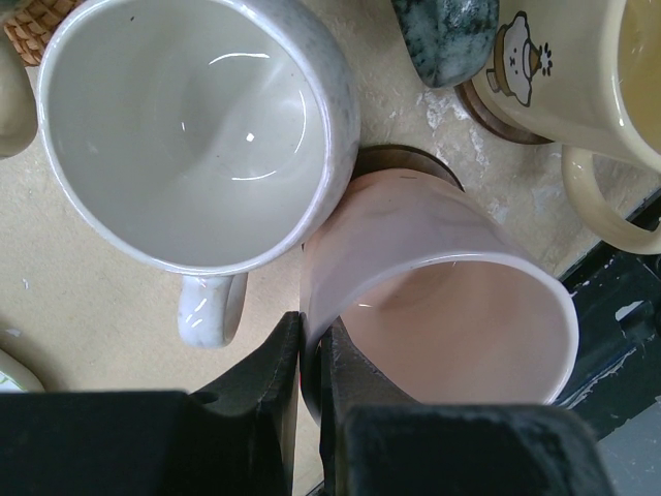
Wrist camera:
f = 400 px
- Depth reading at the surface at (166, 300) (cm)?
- Looks like 23.2 centimetres.
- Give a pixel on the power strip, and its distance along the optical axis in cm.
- I can't spot any power strip.
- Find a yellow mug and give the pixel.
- (589, 98)
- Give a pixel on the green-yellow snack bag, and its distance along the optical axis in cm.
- No green-yellow snack bag in view, so I can't say.
